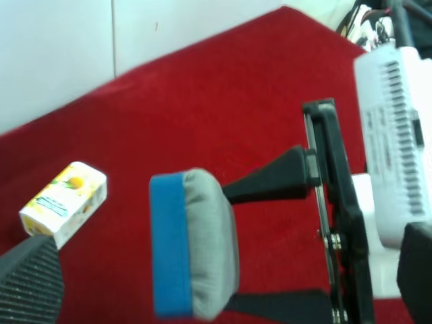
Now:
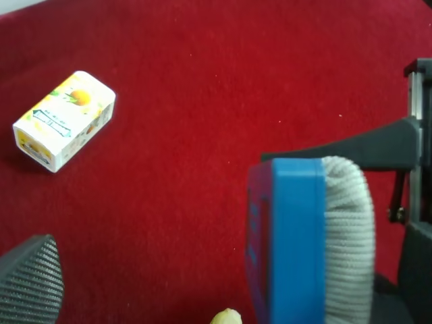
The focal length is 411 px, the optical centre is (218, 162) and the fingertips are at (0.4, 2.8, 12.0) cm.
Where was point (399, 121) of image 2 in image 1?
[289, 150]
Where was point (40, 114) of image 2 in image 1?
[42, 200]
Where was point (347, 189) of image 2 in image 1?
[197, 188]
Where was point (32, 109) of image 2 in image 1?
[35, 197]
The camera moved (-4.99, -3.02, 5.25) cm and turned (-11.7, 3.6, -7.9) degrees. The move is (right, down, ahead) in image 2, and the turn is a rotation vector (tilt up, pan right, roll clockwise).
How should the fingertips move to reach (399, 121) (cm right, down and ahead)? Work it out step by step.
In image 1: (289, 150)
Lens distortion: small
Without the rotation = (289, 150) rotated by (11.7, -3.6, 7.9) degrees = (271, 73)
Parallax in x = 271 - 399 = -128 px
Pixels from centre = 271 - 218 = 53 px
Depth = (focal length * move right - pixels from centre * move ahead) / parallax = (411 * (-4.99) - 53 * 5.25) / (-128) = (-2050.89 - 278.25) / (-128) = -2329.14 / (-128) = 18.2 cm
Right of the camera = (x - centre x) * depth / focal length = (399 - 218) * 18.2 / 411 = 8.0 cm
Down from the camera = (y - centre y) * depth / focal length = (121 - 162) * 18.2 / 411 = -1.8 cm
Offset = (right, down, depth) - fingertips = (8.0, -1.8, 18.2) - (0.4, 2.8, 12.0) = (7.6, -4.6, 6.2) cm
Is that point where the fingertips would close? no
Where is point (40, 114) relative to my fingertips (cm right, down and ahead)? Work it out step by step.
In image 1: (42, 200)
Lens distortion: small
Without the rotation = (42, 200) rotated by (11.7, -3.6, 7.9) degrees = (11, 88)
Parallax in x = 11 - 40 = -29 px
Pixels from centre = 11 - 218 = -207 px
Depth = (focal length * move right - pixels from centre * move ahead) / parallax = (411 * (-4.99) - (-207) * 5.25) / (-29) = (-2050.89 - (-1086.75)) / (-29) = -964.14 / (-29) = 33.2 cm
Right of the camera ≈ -14.1 cm
Down from the camera ≈ -3.9 cm
Offset = (right, down, depth) - fingertips = (-14.1, -3.9, 33.2) - (0.4, 2.8, 12.0) = (-14.5, -6.7, 21.2) cm
Is that point where the fingertips would close? no
